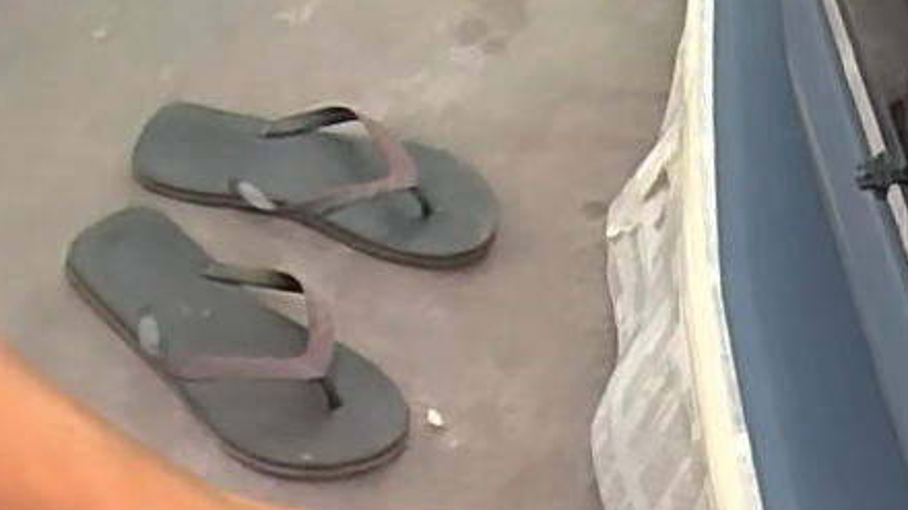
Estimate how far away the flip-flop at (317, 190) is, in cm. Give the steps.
Edges: (148, 119), (498, 222)
Physical span ≈ 26.3 cm
Apparent span = sqrt((498 - 148)^2 + (222 - 119)^2) = 365 px
Focal length ≈ 1310 px
Distance = focal length * physical span / apparent span = 1310 * 26.3 / 365 = 94.4 cm
